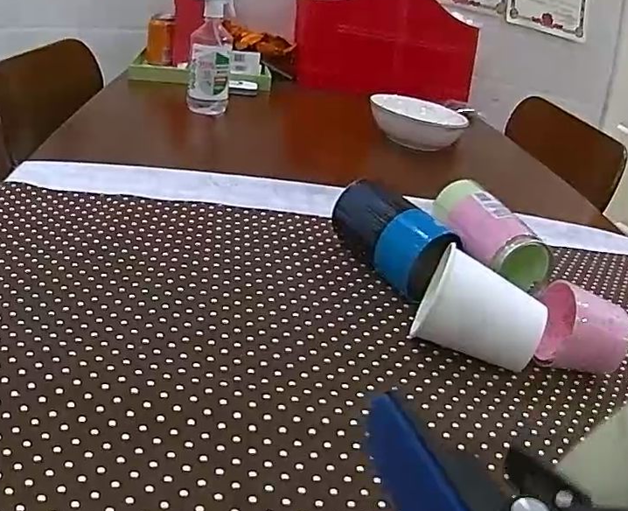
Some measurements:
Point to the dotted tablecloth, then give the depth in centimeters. 164,352, 33.8 centimetres
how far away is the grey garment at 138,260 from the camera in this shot I don't see a grey garment.
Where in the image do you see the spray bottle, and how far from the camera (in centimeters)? 210,54, 80.6 centimetres
